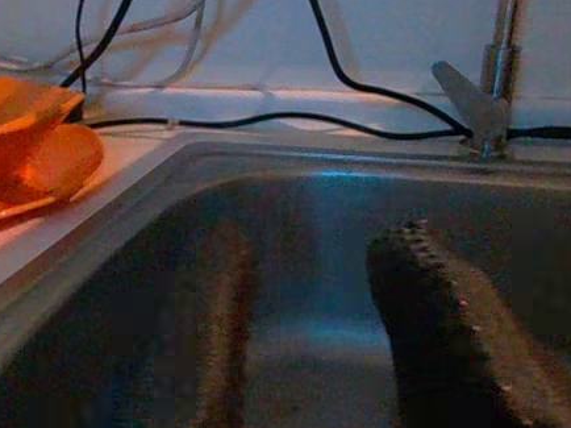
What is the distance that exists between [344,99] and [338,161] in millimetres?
79

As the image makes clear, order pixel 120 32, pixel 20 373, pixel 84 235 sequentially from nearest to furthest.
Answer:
1. pixel 20 373
2. pixel 84 235
3. pixel 120 32

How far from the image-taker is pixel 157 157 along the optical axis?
1.417ft

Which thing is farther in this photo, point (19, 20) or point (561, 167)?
point (19, 20)

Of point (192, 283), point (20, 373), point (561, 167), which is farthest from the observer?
point (561, 167)

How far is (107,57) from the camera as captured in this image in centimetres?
51.8

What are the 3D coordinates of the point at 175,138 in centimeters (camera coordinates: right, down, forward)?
(-10.0, -6.9, 47.2)

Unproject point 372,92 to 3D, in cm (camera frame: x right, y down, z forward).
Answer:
(7.0, -9.7, 41.5)

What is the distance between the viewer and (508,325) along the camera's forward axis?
69 millimetres

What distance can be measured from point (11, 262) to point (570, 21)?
16.93 inches

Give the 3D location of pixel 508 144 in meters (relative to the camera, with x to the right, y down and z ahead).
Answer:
(0.183, -0.058, 0.427)

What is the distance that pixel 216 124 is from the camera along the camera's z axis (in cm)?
50.2

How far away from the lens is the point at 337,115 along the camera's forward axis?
472mm

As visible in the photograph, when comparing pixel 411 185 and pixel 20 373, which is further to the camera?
pixel 411 185

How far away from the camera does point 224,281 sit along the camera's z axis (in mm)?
79

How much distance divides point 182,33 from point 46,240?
0.266 metres

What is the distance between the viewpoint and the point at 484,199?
14.90 inches

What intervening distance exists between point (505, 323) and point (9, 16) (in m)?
0.582

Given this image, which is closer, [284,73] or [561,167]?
[561,167]

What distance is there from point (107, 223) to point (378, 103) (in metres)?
0.254

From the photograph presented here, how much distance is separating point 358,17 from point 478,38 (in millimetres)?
100

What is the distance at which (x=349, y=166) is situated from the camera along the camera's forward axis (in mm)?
410

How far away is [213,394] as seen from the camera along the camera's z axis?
6.1 centimetres
